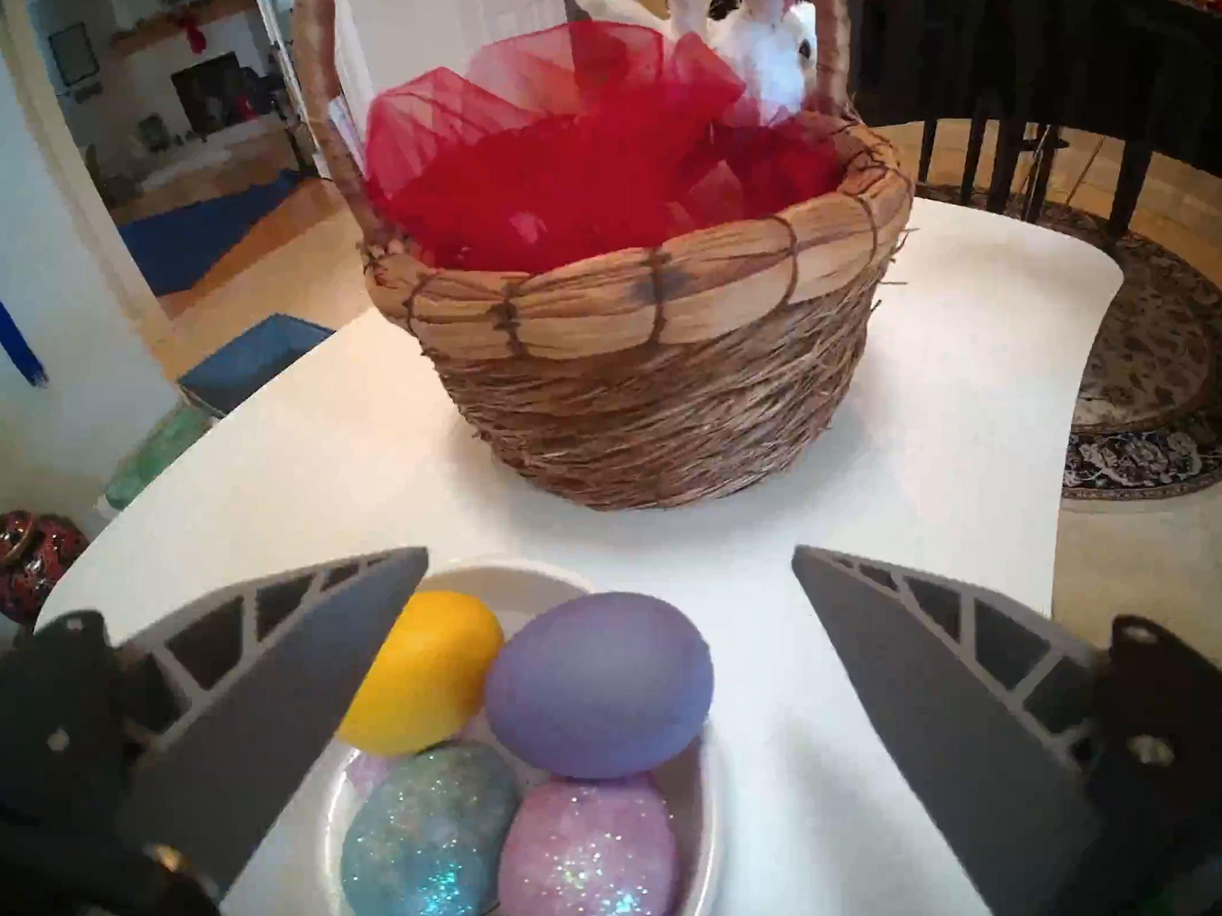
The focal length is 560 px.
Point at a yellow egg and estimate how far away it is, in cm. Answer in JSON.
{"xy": [428, 669], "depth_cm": 13.8}
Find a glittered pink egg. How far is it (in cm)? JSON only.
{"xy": [584, 868], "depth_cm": 10.4}
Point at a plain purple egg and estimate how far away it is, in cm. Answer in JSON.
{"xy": [602, 683], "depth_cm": 11.4}
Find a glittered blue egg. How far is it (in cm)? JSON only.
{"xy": [428, 839], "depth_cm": 11.8}
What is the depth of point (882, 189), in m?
0.185
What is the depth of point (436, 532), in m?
0.257
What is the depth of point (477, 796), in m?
0.130
